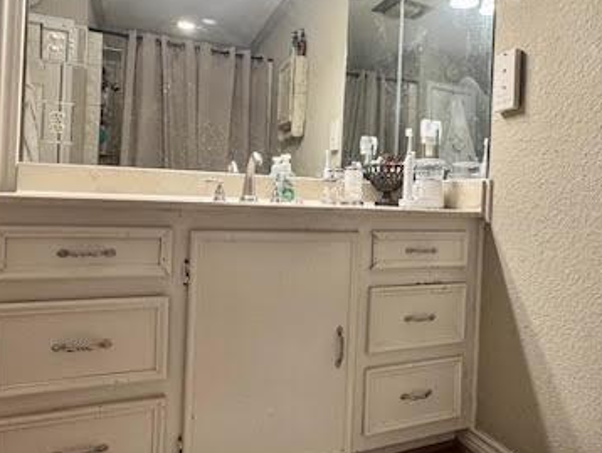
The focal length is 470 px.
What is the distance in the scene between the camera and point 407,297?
4.36 feet

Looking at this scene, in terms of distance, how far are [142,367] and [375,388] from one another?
2.03 feet

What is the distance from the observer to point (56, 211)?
996 mm

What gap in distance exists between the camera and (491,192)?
4.55ft

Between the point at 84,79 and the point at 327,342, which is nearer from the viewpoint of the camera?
the point at 327,342

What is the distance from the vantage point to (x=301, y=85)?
182 cm

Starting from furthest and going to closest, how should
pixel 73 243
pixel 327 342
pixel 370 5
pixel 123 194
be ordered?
1. pixel 370 5
2. pixel 123 194
3. pixel 327 342
4. pixel 73 243

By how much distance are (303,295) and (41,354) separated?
0.57m

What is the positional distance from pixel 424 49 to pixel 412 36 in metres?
0.10

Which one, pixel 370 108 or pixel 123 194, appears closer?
pixel 123 194

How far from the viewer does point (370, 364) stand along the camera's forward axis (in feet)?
4.26

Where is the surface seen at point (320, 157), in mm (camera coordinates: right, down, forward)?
(81, -274, 1838)

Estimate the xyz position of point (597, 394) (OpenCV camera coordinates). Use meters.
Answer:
(0.69, 0.39, 1.07)

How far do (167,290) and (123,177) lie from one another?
0.61m

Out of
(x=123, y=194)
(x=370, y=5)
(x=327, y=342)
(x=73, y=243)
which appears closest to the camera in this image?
(x=73, y=243)

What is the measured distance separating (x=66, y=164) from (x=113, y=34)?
46 cm

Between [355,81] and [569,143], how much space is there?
975 millimetres

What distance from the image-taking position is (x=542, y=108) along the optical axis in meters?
1.20

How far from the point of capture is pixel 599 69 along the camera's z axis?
1.04 metres

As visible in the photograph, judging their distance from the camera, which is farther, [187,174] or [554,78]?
[187,174]

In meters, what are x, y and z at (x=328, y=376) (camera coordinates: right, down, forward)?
(0.08, 0.39, 1.25)

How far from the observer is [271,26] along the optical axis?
1770 millimetres

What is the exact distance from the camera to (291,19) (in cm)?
180
